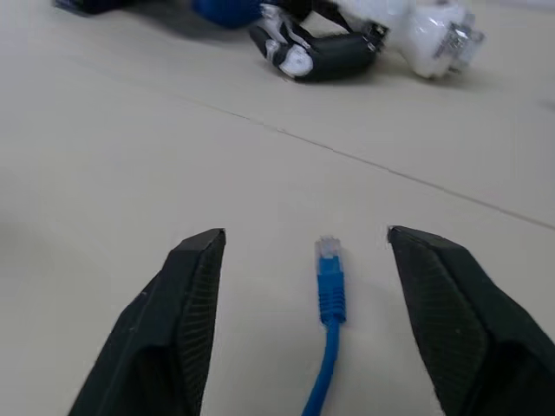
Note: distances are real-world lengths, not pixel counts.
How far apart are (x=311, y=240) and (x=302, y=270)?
20 mm

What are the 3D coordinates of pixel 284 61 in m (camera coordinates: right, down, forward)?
(0.010, -0.129, 0.298)

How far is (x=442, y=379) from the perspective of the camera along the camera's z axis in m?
0.07

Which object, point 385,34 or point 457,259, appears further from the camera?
point 385,34

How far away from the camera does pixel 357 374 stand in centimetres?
12.4

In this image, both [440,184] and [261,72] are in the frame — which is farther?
[261,72]

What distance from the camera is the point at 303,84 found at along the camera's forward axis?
0.30 metres

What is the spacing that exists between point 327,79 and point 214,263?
262 mm

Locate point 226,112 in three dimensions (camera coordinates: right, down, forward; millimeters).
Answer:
(-35, -74, 263)

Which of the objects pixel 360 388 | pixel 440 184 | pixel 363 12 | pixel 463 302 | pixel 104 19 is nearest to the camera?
pixel 463 302

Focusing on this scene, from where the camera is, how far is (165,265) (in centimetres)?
7.3

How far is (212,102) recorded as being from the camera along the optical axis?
271 millimetres

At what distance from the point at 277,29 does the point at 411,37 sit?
117 mm

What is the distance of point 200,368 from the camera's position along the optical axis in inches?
2.80

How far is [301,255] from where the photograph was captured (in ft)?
0.53

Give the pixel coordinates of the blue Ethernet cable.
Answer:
[327,294]

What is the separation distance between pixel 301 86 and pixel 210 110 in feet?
0.28

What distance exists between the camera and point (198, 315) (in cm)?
6.9
